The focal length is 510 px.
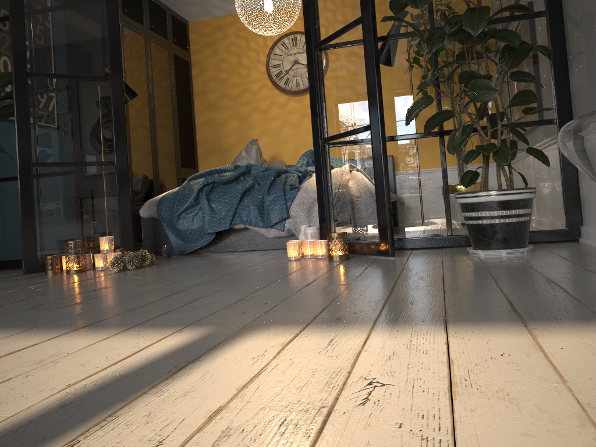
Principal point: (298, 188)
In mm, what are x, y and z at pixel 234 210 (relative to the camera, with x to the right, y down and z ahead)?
(-441, 154, 3593)

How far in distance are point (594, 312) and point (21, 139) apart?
3.07 m

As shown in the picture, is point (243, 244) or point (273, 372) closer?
point (273, 372)

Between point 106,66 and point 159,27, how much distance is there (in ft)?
7.76

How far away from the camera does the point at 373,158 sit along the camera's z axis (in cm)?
257

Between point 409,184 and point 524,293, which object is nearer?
point 524,293

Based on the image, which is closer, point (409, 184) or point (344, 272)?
point (344, 272)

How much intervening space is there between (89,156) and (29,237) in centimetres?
60

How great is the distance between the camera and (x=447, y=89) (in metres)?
2.87

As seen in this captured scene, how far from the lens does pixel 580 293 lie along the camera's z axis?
1350 mm

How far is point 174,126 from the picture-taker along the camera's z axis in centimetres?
566

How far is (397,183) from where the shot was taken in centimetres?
293

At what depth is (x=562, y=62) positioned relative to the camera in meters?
2.70

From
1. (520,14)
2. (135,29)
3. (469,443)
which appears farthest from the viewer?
(135,29)

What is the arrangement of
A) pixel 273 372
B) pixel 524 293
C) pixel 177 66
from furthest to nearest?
pixel 177 66
pixel 524 293
pixel 273 372

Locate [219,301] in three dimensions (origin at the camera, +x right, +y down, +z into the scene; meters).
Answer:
(-0.25, 0.36, 1.65)

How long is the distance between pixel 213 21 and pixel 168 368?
5.74 metres

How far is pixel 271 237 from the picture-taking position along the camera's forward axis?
12.0 feet

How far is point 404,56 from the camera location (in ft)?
9.62

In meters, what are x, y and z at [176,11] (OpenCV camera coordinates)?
(-1.49, -2.16, 6.28)

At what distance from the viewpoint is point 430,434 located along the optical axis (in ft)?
1.98

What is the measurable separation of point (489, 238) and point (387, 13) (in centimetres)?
143

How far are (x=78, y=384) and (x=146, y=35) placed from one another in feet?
16.0
